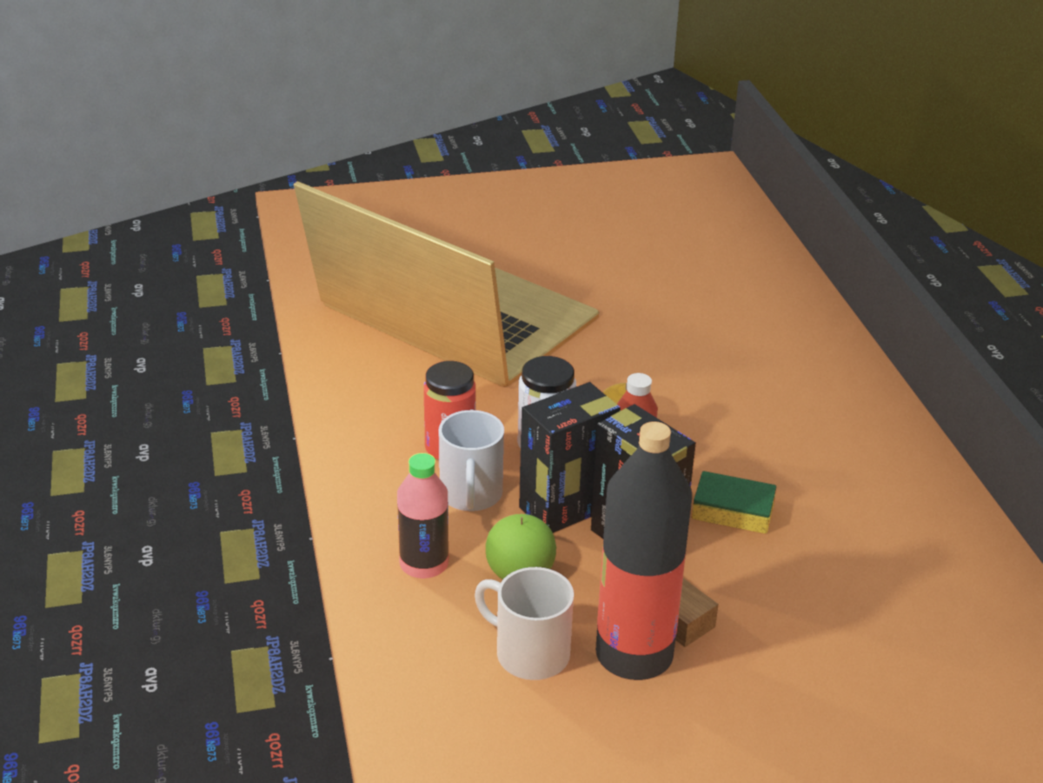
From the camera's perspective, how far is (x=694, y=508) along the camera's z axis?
5.980 ft

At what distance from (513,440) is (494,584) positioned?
1.215ft

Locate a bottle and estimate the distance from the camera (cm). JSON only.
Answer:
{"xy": [643, 559], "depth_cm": 151.0}

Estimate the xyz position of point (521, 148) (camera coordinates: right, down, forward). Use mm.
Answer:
(-1, -756, 4567)

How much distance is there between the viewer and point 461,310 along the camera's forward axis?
1999 mm

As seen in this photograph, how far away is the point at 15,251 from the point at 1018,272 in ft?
8.988

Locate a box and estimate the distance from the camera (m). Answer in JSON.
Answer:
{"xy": [561, 454], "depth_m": 1.740}

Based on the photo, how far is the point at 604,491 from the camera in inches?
69.21

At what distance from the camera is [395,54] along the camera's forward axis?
14.432 ft

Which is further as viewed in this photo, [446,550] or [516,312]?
[516,312]

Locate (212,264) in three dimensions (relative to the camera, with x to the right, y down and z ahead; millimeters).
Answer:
(-835, -344, 3967)

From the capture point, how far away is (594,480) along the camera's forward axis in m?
1.766

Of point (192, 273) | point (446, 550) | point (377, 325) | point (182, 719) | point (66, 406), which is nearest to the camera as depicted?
point (446, 550)

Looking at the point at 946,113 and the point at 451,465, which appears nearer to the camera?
the point at 451,465

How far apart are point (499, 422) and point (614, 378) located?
0.302 meters

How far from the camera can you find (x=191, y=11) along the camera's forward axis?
3.950 meters

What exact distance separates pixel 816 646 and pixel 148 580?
5.583 ft

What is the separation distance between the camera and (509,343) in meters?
2.121

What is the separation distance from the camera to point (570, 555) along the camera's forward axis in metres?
1.776
